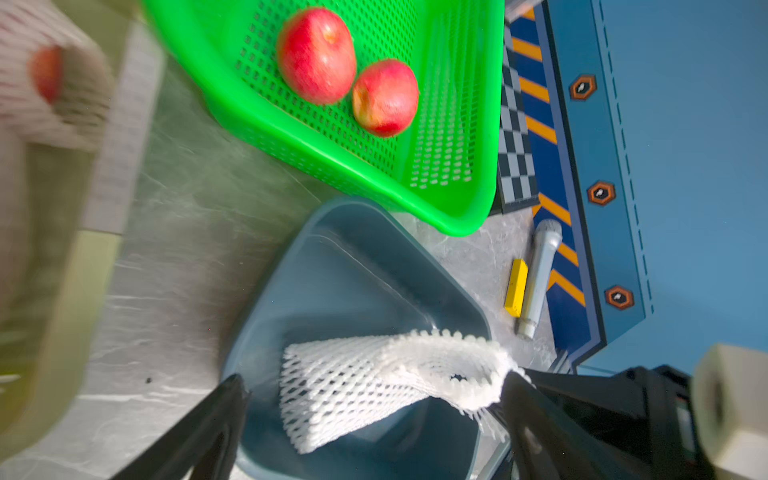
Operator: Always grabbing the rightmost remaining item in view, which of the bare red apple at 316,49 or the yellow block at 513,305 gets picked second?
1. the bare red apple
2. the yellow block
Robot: 1.
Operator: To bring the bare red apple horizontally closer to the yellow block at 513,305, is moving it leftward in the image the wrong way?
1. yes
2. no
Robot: 1.
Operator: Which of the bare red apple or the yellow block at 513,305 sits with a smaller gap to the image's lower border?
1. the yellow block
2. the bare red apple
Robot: 1.
